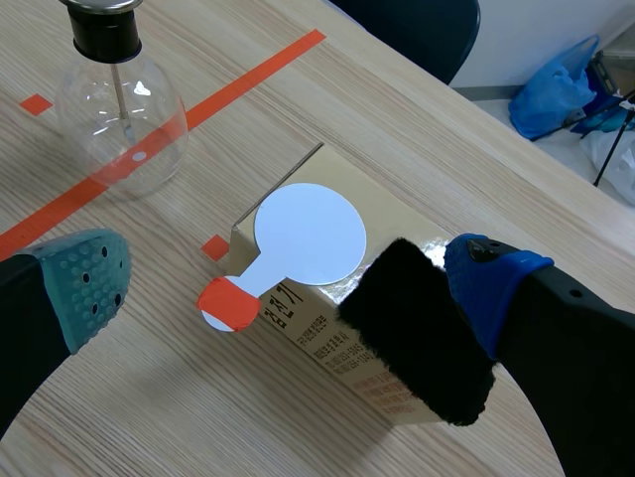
Question: Estimate how far from the lens the spot at (490, 370) is. Give it in m. Tell me briefly.
Answer: Estimated at 0.218 m.

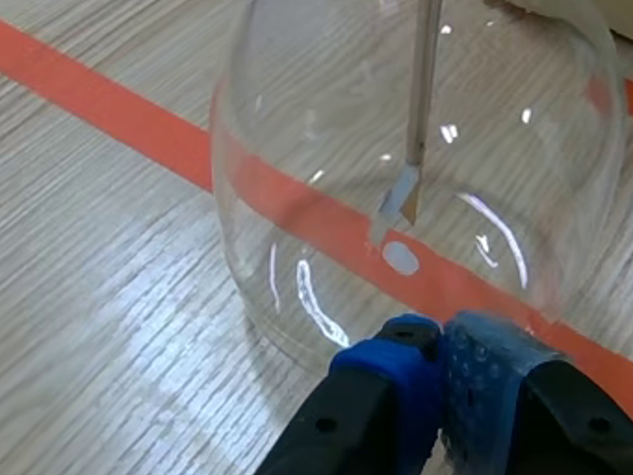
Question: Estimate how far from the lens the spot at (617, 32) is. Give it in m. Tell me briefly.
Answer: Estimated at 0.279 m.

